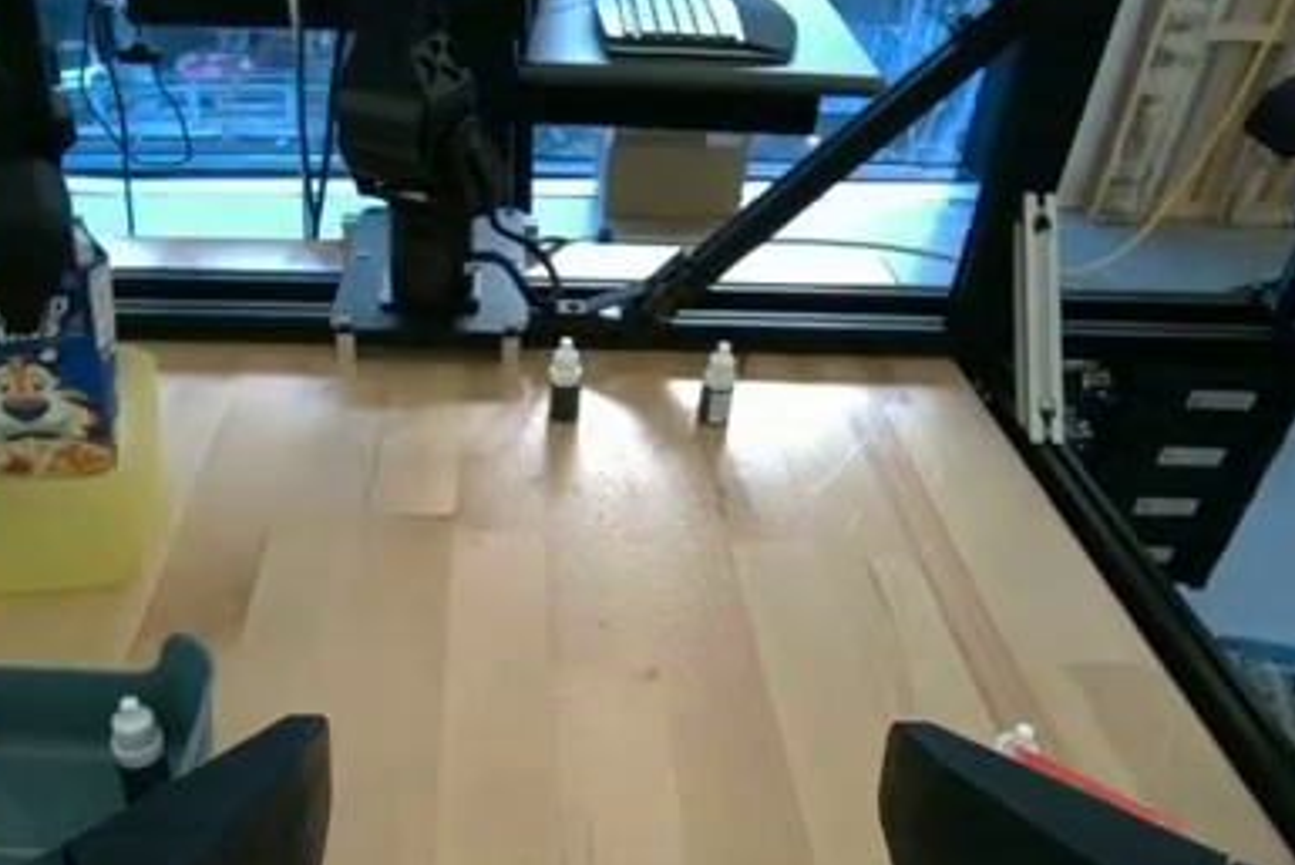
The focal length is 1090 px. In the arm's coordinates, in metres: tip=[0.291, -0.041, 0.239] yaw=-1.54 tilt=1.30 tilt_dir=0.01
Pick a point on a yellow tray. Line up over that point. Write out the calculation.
Yellow tray: at (38, 533)
Spot straight below the gripper: below the image
Offset right in the image ≈ -0.211 m
Offset up in the image ≈ 0.335 m
Image right, in the arm's axes = (cos(yaw), sin(yaw)) = (cos(-1.54), sin(-1.54)) = (0.031, -1.000)
Image up, in the arm's axes = (-sin(yaw), cos(yaw)) = (1.000, 0.031)
Move = offset right * image right + offset up * image up = -0.211 * (0.031, -1.000) + 0.335 * (1.000, 0.031) = (0.328, 0.221) m
Target = tip + move = (0.291, -0.041) + (0.328, 0.221) = (0.619, 0.180) m
Length of the move = sqrt(0.328^2 + 0.221^2) = 0.396 m
Lined up before moving (within 0.02 m)? 0.396 >= 0.02, so no
